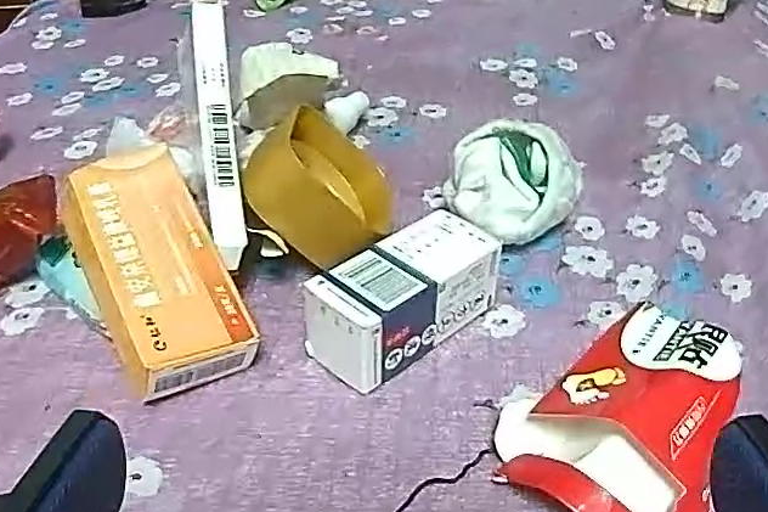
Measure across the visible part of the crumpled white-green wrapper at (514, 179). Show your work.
True size ~ 6.6 cm
Edges: (458, 140), (570, 218)
Size in the image = sqrt((570 - 458)**2 + (218 - 140)**2) = 136 px
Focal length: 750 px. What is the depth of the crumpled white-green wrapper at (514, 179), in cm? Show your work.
Depth = focal length * true size / size in the image = 750 * 6.6 / 136 = 36.4 cm
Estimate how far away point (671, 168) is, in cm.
43.1
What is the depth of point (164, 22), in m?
0.655
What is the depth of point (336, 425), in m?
0.262
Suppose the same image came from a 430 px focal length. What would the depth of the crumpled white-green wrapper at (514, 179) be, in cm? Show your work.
Depth = focal length * true size / size in the image = 430 * 6.6 / 136 = 20.9 cm
